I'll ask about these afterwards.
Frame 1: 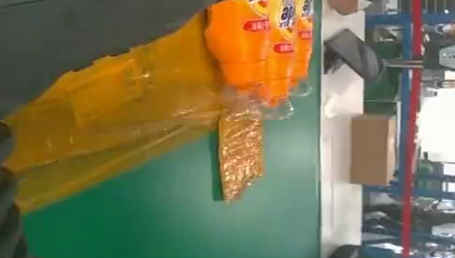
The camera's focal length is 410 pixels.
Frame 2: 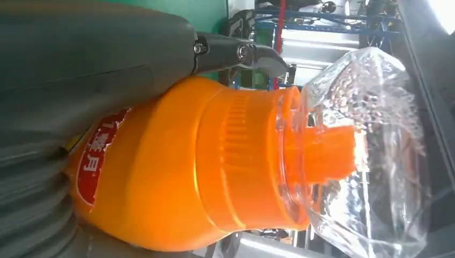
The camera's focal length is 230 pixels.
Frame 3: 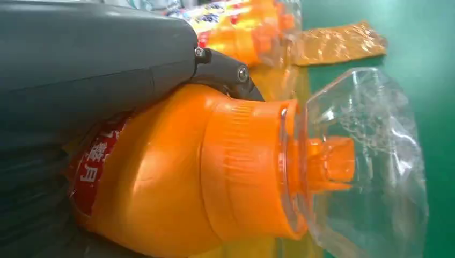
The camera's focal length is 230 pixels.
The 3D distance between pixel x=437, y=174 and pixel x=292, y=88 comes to 15.7 centimeters.
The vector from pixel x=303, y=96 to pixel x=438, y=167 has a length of 13.3 centimeters.
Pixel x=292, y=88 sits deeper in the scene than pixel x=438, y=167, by 10.9 centimeters.
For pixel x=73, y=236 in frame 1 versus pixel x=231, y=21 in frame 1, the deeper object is pixel x=231, y=21 in frame 1.
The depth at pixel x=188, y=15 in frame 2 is 58.6 centimeters.
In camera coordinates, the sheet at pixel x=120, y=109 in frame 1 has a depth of 37.0 centimeters.
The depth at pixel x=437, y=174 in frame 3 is 15.9 centimeters.
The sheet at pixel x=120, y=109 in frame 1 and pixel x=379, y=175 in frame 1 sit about 93.9 centimeters from each other.
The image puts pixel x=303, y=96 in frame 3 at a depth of 26.0 centimeters.
